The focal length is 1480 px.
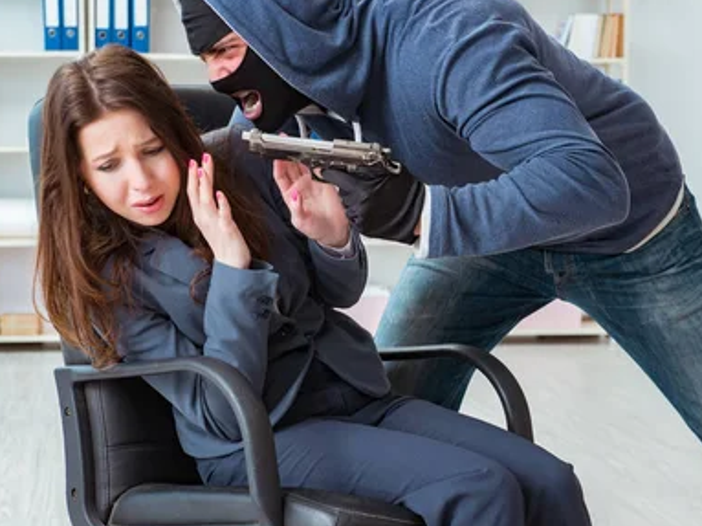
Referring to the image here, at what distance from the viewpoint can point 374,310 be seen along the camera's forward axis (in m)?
5.95

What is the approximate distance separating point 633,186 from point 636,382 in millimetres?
3256

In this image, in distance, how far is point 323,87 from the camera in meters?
1.76

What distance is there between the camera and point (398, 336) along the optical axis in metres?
2.19

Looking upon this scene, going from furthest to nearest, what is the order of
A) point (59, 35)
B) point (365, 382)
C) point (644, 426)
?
point (59, 35)
point (644, 426)
point (365, 382)

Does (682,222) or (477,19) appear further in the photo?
(682,222)

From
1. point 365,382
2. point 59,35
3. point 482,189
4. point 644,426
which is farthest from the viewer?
point 59,35

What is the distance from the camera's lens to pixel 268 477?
1710 mm

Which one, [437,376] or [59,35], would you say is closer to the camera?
[437,376]

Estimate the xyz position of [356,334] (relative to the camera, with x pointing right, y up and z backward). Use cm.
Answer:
(1, -10, -201)

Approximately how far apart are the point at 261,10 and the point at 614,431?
9.24 ft

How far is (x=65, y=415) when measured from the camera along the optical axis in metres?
1.88

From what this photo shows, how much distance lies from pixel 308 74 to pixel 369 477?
19.0 inches

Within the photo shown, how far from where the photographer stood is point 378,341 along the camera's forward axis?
2.20 meters

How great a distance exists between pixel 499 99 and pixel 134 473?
0.69 m

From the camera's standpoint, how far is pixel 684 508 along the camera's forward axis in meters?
3.43

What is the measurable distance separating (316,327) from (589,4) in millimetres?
4680

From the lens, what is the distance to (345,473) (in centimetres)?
178

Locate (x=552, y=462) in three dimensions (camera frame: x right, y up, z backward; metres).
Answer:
(0.24, -0.24, -1.79)

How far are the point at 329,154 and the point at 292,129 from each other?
384mm

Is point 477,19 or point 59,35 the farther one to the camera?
point 59,35

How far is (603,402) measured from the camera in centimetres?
475

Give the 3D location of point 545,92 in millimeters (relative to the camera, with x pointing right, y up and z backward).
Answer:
(214, 187, -1620)
